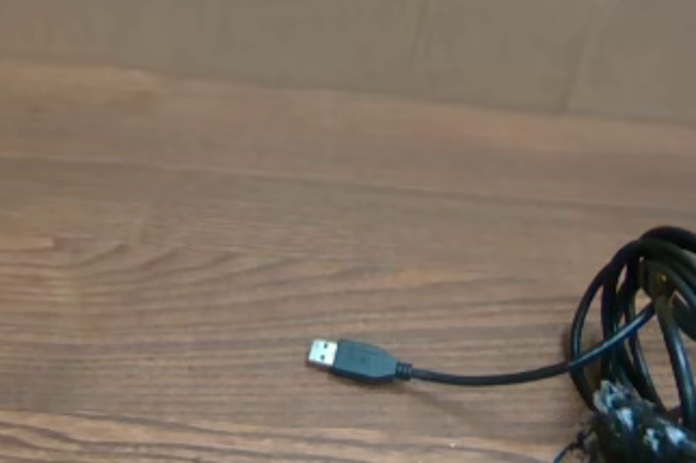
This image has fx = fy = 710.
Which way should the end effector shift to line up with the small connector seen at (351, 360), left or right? right
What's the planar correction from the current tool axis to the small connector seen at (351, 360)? right by 1.7 in, then down by 5.9 in
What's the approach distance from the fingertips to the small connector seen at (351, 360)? 7.4 in
